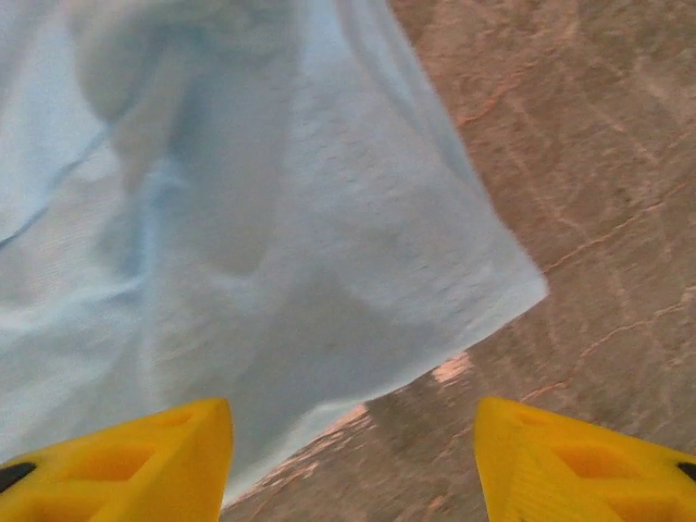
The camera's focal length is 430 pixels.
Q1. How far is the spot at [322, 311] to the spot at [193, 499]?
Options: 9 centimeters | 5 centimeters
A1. 5 centimeters

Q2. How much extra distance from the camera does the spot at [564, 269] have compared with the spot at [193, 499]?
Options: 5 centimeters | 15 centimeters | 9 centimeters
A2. 5 centimeters

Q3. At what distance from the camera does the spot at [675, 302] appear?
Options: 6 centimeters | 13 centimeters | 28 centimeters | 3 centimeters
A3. 13 centimeters

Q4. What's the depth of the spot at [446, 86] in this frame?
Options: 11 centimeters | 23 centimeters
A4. 11 centimeters

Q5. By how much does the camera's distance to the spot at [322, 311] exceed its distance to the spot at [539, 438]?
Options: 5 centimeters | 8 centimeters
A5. 5 centimeters

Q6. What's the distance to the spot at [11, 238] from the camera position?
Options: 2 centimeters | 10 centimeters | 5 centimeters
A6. 10 centimeters

